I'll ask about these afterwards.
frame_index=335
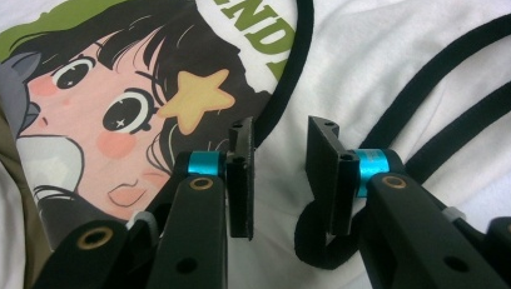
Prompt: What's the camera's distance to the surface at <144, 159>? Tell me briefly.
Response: Maybe 11.8 centimetres.

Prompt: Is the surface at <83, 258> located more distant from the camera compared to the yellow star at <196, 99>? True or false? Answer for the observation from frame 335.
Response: false

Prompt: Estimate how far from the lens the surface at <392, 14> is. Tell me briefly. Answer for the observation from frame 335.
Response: Roughly 14.6 centimetres from the viewpoint.

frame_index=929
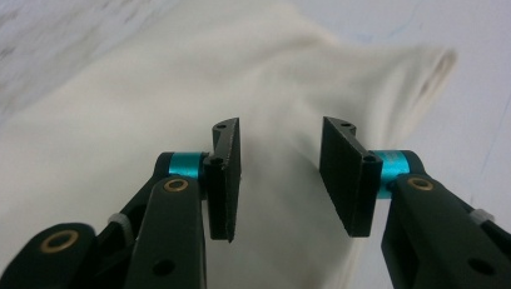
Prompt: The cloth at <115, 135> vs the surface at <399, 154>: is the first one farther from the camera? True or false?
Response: true

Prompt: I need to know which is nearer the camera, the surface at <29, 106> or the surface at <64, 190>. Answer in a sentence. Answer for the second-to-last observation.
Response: Pretty sure it's the surface at <64, 190>.

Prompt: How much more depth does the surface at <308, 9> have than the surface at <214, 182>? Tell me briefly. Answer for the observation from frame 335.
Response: By about 8.0 centimetres.

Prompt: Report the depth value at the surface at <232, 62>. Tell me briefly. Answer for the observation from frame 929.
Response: 16.1 centimetres, roughly.

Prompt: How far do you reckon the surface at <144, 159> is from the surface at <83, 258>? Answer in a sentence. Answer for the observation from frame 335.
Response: I get 7.1 centimetres.

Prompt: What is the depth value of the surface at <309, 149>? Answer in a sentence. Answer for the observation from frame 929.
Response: Its depth is about 14.0 centimetres.

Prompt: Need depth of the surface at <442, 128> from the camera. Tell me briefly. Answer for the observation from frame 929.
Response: Close to 14.8 centimetres.

